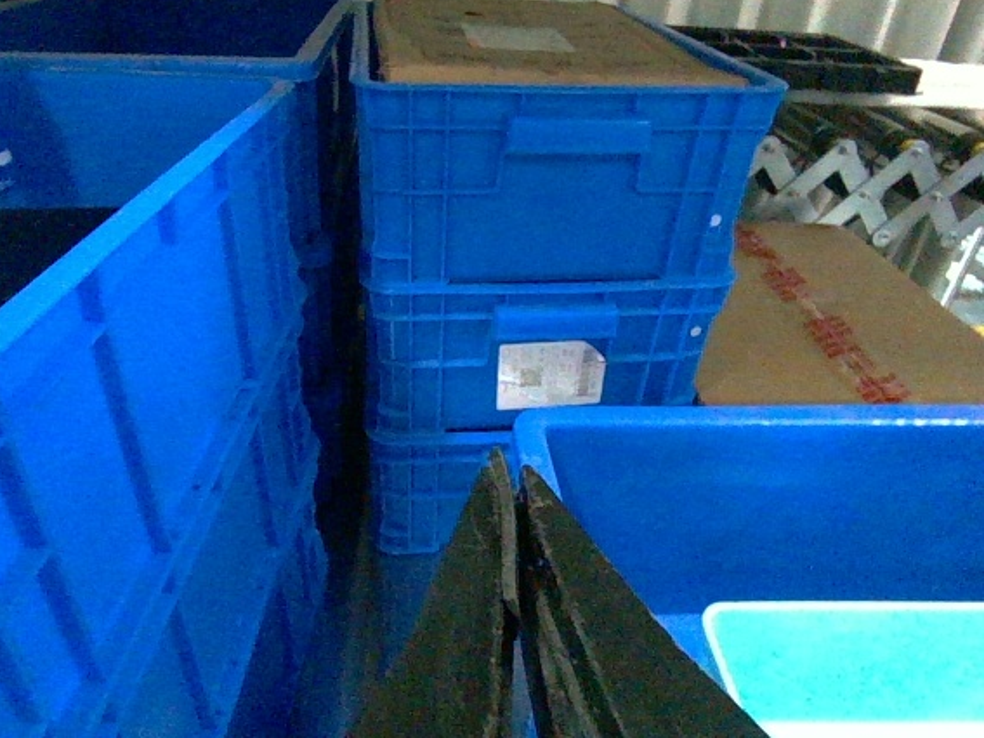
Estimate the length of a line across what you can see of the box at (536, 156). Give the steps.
Actual span ≈ 29.8 cm
Edge pixels: (360, 145), (746, 171)
Span in pixels = √((746 − 360)² + (171 − 145)²) = 387 px
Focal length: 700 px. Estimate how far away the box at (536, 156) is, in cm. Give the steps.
Depth = focal length × actual span ÷ span in pixels = 700 × 29.8 ÷ 387 = 53.9 cm
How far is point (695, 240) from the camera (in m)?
0.57
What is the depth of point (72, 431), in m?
0.24
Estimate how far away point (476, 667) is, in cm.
7.0
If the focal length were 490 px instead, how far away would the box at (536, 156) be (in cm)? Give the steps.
Depth = focal length × actual span ÷ span in pixels = 490 × 29.8 ÷ 387 = 37.7 cm
